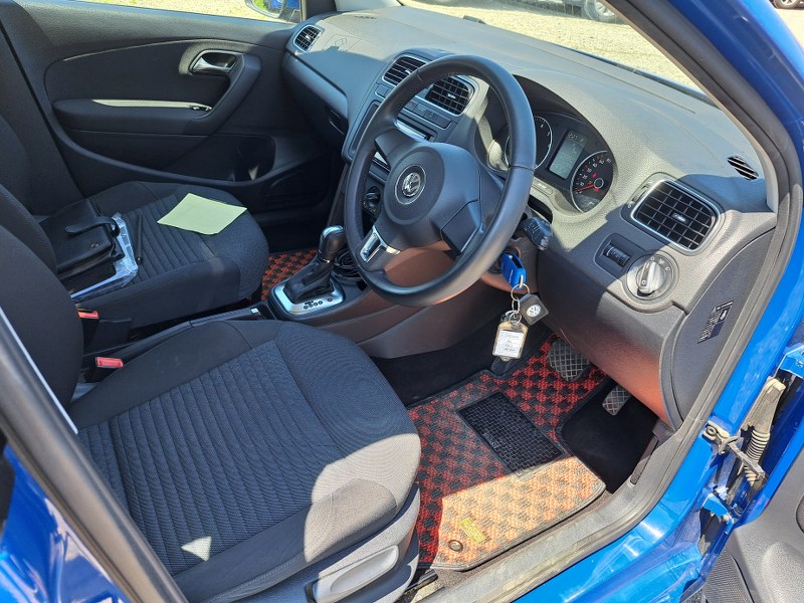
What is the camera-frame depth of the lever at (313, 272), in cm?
124.1
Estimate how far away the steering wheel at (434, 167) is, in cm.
83.5
